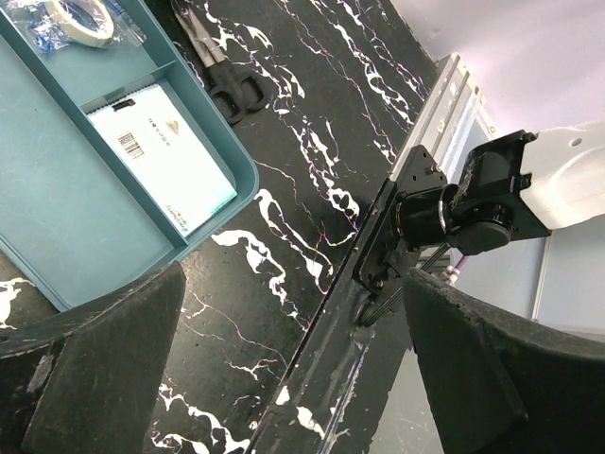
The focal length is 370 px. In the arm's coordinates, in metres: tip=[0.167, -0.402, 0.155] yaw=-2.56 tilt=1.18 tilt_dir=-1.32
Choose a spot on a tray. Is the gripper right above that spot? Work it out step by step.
Tray: pixel (82, 229)
Where the gripper would land: (172, 287)
Offset right in the picture ≈ -0.059 m
Offset up in the picture ≈ 0.033 m
Picture right, in the arm's axes = (cos(yaw), sin(yaw)) = (cos(-2.56), sin(-2.56)) = (-0.836, -0.549)
Picture up, in the arm's axes = (-sin(yaw), cos(yaw)) = (0.549, -0.836)
Move = offset right * picture right + offset up * picture up = -0.059 * (-0.836, -0.549) + 0.033 * (0.549, -0.836) = (0.067, 0.005) m
New position = tip + move = (0.167, -0.402) + (0.067, 0.005) = (0.234, -0.397) m
Distance to move = sqrt(0.067^2 + 0.005^2) = 0.067 m
Lined up (within 0.02 m)? 0.067 >= 0.02, so no
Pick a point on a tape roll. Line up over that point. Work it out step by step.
Tape roll: pixel (95, 38)
Where the gripper would land: (172, 287)
Offset right in the picture ≈ -0.066 m
Offset up in the picture ≈ 0.152 m
Picture right, in the arm's axes = (cos(yaw), sin(yaw)) = (cos(-2.56), sin(-2.56)) = (-0.836, -0.549)
Picture up, in the arm's axes = (-sin(yaw), cos(yaw)) = (0.549, -0.836)
Move = offset right * picture right + offset up * picture up = -0.066 * (-0.836, -0.549) + 0.152 * (0.549, -0.836) = (0.139, -0.091) m
New position = tip + move = (0.167, -0.402) + (0.139, -0.091) = (0.306, -0.493) m
Distance to move = sqrt(0.139^2 + (-0.091)^2) = 0.166 m
Lined up before the move (within 0.02 m)? 0.166 >= 0.02, so no
